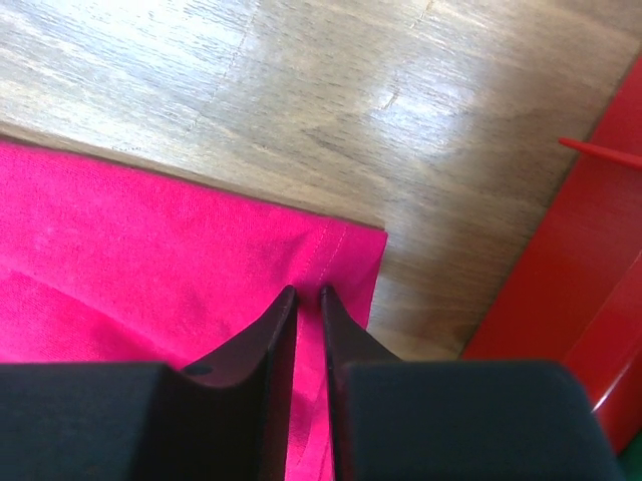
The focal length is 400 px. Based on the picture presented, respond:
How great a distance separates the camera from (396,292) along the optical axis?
157 mm

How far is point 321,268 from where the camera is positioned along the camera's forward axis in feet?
0.483

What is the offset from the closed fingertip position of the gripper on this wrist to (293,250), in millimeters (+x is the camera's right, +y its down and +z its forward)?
(-5, -17, -3)

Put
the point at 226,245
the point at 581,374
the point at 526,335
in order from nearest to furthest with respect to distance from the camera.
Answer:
the point at 581,374, the point at 526,335, the point at 226,245

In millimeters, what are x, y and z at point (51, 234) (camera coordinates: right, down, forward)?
(-99, -3, 142)

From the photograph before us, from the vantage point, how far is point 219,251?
0.478 feet

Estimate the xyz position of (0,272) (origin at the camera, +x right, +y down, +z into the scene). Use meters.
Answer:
(-0.123, 0.011, 0.148)

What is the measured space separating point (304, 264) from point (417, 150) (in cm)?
5.7

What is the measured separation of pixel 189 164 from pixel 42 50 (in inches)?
2.22

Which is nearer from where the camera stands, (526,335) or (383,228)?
(526,335)

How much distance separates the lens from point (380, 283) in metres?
0.155

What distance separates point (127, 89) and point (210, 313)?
8.5cm

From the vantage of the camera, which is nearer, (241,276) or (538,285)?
(538,285)

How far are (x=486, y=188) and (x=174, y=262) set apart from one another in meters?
0.117

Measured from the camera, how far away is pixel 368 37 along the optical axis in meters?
0.122

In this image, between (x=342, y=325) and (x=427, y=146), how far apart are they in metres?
0.070

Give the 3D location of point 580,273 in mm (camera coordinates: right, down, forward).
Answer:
(70, 8, 106)

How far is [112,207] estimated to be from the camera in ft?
0.458

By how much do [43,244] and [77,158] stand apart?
35 mm

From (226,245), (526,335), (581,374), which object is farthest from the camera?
(226,245)

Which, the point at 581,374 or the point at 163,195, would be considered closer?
the point at 581,374

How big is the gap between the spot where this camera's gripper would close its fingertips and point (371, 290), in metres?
0.025

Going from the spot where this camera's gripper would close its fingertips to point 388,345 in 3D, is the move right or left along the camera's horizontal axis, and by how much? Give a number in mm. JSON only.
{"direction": "right", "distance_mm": 34}

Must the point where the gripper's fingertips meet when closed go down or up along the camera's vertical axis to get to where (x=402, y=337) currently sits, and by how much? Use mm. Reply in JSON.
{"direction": "down", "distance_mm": 20}

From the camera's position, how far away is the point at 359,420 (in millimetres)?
32

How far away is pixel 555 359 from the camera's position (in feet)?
0.338

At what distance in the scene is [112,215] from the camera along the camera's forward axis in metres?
0.141
